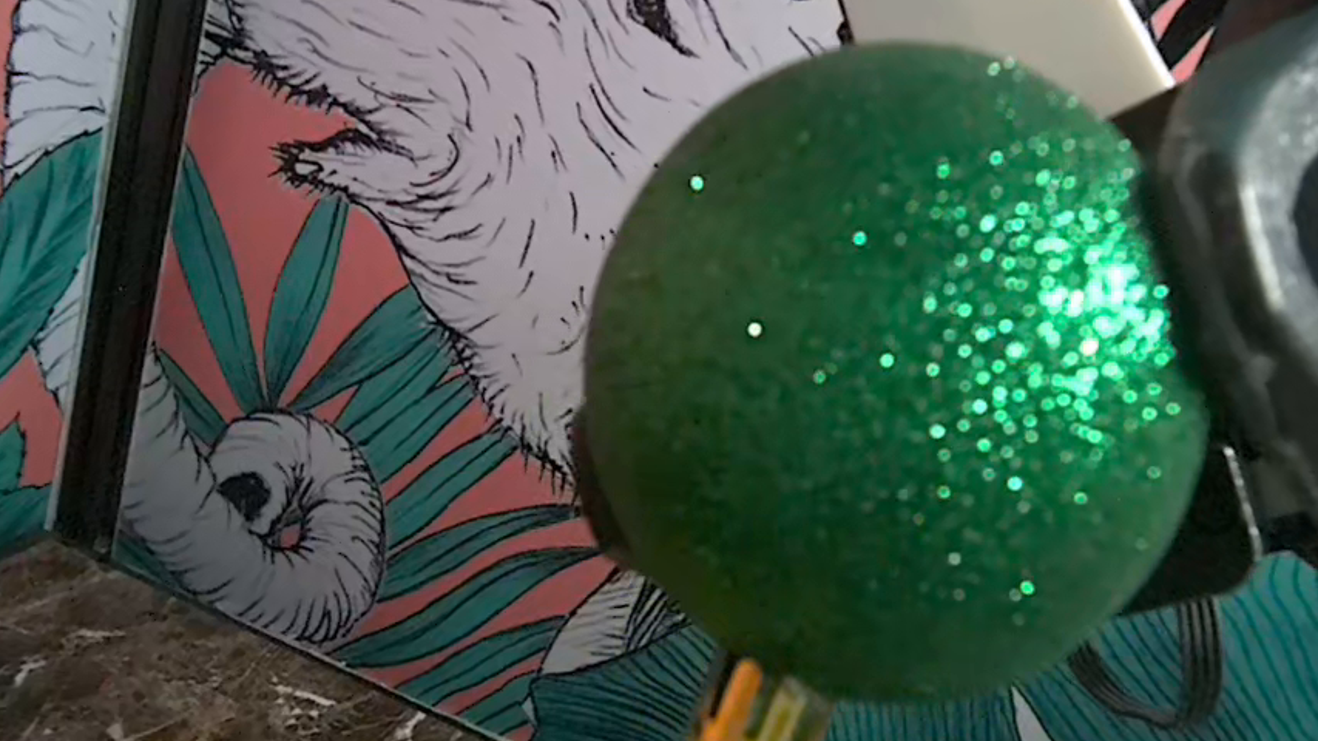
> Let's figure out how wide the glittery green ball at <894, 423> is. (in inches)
My estimate is 2 in.
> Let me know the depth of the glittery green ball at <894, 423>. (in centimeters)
The camera is 8 cm from the glittery green ball at <894, 423>.
